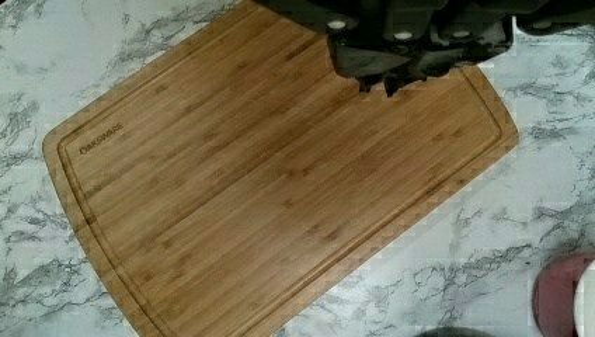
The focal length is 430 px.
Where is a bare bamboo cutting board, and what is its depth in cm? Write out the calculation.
Position in the image: (281, 204)
Opposite edges: (194, 34), (354, 268)
Size in the image = sqrt((354 - 194)^2 + (268 - 34)^2) = 283 px
Real size ≈ 29.3 cm
Depth = focal length * real size / size in the image = 430 * 29.3 / 283 = 44.5 cm
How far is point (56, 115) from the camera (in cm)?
46.3
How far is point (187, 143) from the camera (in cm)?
43.7
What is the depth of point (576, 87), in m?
0.452
